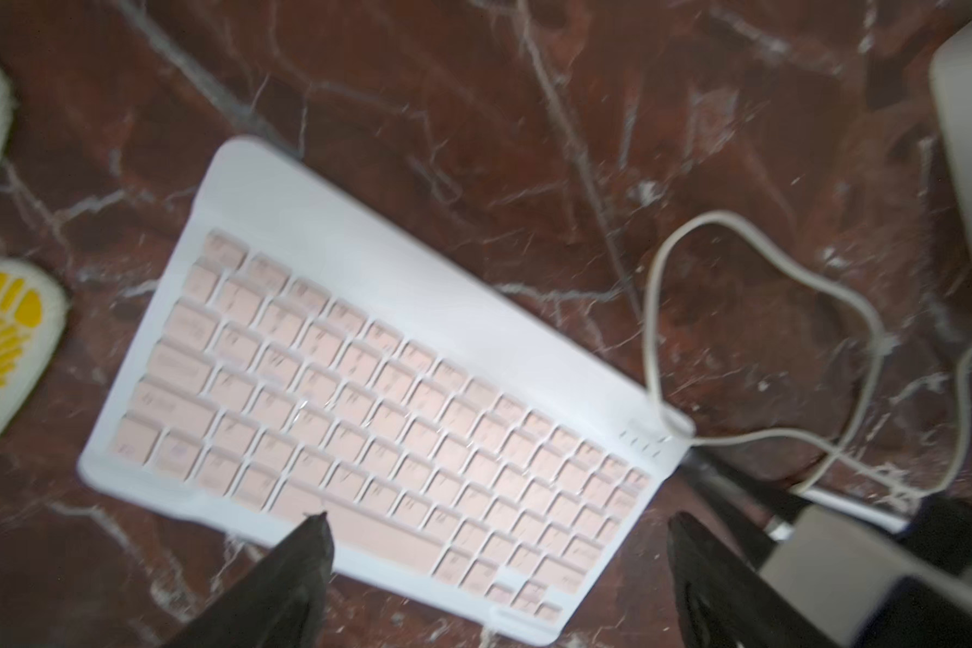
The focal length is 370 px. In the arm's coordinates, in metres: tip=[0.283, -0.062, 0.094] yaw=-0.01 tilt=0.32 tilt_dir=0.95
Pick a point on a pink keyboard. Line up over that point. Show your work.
Pink keyboard: at (291, 409)
Where the gripper would land: (467, 403)
Offset right in the picture: about -0.076 m
Offset up in the picture: about 0.002 m
Picture right, in the arm's axes = (cos(yaw), sin(yaw)) = (cos(-0.01), sin(-0.01)) = (1.000, -0.010)
Picture up, in the arm's axes = (-sin(yaw), cos(yaw)) = (0.010, 1.000)
Move = offset right * picture right + offset up * picture up = -0.076 * (1.000, -0.010) + 0.002 * (0.010, 1.000) = (-0.076, 0.003) m
Target = tip + move = (0.283, -0.062) + (-0.076, 0.003) = (0.207, -0.059) m
Distance to move = sqrt((-0.076)^2 + 0.003^2) = 0.076 m
Lined up to begin with (within 0.02 m)? 0.076 >= 0.02, so no
